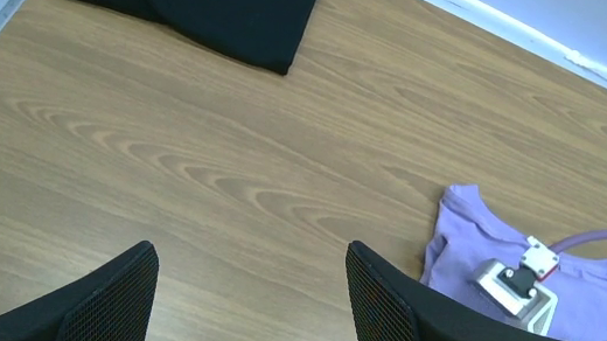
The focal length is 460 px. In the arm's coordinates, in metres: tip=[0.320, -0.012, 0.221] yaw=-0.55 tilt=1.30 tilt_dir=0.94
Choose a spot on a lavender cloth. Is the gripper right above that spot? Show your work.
Lavender cloth: at (598, 290)
Where the gripper would land: (190, 327)
Error right in the picture ≈ 0.372 m
Error up in the picture ≈ 0.038 m
Picture right, in the arm's axes = (cos(yaw), sin(yaw)) = (cos(-0.55), sin(-0.55)) = (0.853, -0.523)
Picture up, in the arm's axes = (-sin(yaw), cos(yaw)) = (0.523, 0.853)
Move = error right × picture right + error up × picture up = 0.372 × (0.853, -0.523) + 0.038 × (0.523, 0.853) = (0.337, -0.162) m
New position = tip + move = (0.320, -0.012) + (0.337, -0.162) = (0.657, -0.174) m
Length of the move = √(0.337² + (-0.162)²) = 0.374 m
Lined up (within 0.02 m)? 0.374 ≥ 0.02, so no
